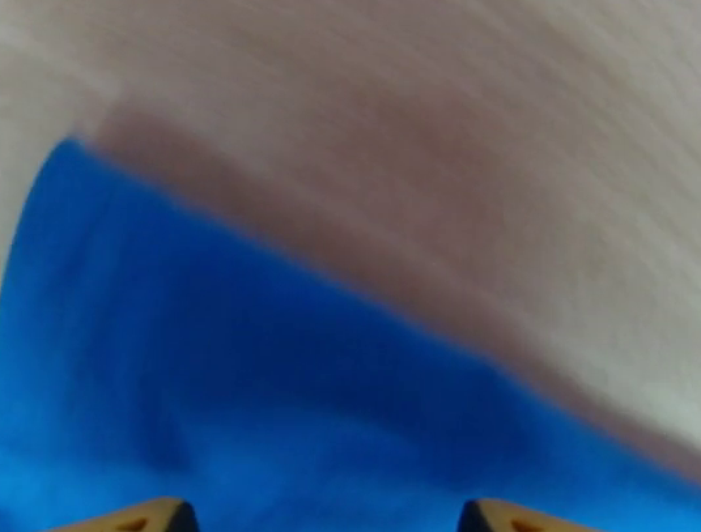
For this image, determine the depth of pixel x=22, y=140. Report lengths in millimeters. ~96 mm
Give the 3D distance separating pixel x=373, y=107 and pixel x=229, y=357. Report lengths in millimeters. ~56 mm
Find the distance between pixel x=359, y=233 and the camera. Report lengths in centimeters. ~10.6 cm
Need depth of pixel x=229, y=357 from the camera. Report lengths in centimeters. ~10.6 cm
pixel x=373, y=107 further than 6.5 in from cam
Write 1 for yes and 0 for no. 0
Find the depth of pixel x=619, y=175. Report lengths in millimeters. ~110 mm
